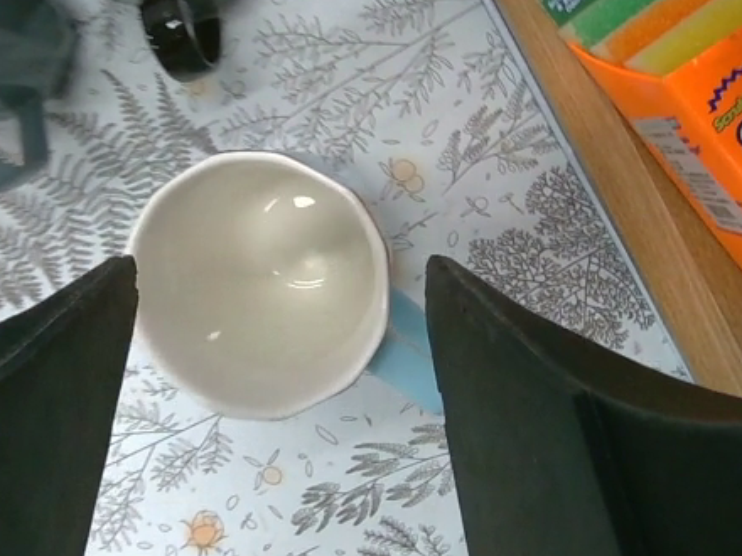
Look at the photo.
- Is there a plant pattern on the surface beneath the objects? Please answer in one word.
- Yes
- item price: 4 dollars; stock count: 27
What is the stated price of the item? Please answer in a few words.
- 4 dollars
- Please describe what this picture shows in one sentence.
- A cream-coloured bowl-like vessel with a light blue part at its side sits on a surface with a botanical print, between two dark gripper fingers, with an orange package of colourful sponges at the upper right and dark objects at the upper left.
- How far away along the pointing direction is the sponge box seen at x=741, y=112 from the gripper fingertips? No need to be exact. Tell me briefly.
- Something like 6 cm.
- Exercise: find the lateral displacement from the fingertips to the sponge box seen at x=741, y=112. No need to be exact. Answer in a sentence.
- It's 14 cm to the right.
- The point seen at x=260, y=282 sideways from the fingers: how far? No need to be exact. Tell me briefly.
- 1 cm to the left, roughly.
